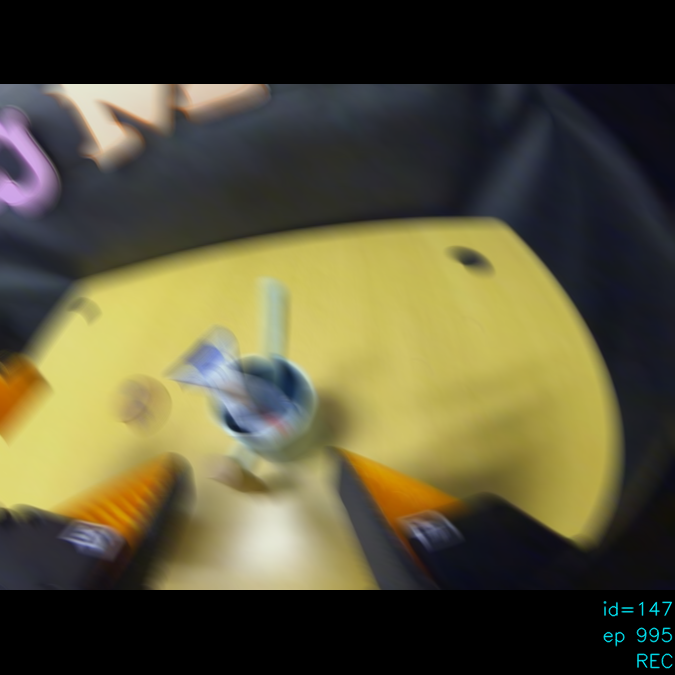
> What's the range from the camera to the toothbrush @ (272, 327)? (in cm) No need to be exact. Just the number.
21
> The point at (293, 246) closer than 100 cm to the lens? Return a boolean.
true
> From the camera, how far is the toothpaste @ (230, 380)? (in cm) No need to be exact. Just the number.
17
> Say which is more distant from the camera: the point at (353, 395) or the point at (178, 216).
point at (178, 216)
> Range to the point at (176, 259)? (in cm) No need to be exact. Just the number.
59
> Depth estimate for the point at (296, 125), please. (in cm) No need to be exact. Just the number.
36
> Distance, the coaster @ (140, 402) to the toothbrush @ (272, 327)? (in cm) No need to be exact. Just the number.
27
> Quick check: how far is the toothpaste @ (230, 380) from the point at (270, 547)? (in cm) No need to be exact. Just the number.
19
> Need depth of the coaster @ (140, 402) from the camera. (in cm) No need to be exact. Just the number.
32
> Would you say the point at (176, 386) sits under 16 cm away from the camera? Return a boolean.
false
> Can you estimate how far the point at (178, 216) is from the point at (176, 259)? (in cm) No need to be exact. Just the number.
15
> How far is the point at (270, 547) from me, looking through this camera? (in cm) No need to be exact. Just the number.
20
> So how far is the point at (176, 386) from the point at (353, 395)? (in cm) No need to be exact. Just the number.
23
